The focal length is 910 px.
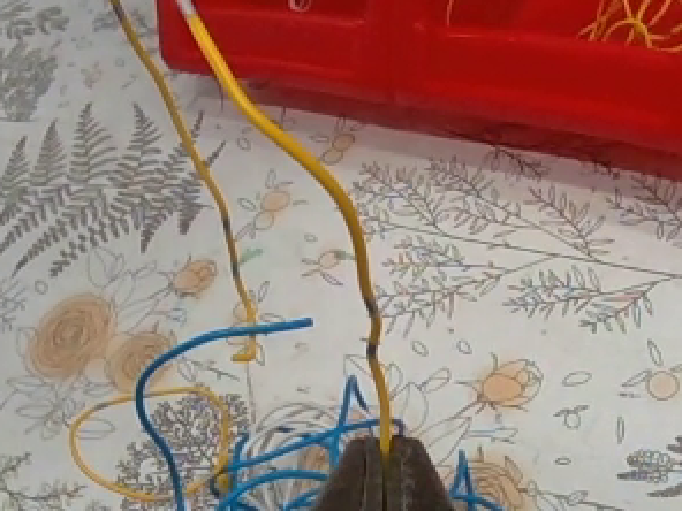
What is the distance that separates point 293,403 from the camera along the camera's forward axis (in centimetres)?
30.7

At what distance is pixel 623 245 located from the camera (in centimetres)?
29.4

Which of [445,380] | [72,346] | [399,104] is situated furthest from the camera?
[72,346]

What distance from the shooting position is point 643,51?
276 millimetres

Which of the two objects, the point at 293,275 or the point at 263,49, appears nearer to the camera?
the point at 293,275

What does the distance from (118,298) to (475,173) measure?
151mm

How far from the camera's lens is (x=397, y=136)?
0.363 metres

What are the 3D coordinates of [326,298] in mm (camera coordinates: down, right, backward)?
(16, -5, -329)

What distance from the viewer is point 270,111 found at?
403 millimetres

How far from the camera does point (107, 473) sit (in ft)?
1.052

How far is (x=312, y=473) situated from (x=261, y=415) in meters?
0.032

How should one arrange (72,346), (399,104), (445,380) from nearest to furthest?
(445,380), (399,104), (72,346)

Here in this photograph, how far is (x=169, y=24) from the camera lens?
393 mm

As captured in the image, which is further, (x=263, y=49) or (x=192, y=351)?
(x=263, y=49)

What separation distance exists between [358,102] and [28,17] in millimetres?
245

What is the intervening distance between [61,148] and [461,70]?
218 millimetres

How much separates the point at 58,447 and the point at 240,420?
0.247 feet

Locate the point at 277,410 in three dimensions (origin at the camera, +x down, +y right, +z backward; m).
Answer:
(0.053, -0.021, -0.308)

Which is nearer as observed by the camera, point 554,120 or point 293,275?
point 554,120

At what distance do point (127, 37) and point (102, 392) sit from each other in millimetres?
211

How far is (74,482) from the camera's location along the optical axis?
0.323 metres

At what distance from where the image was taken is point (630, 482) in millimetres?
246

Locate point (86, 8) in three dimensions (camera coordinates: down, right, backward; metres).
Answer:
(-0.133, -0.137, -0.513)
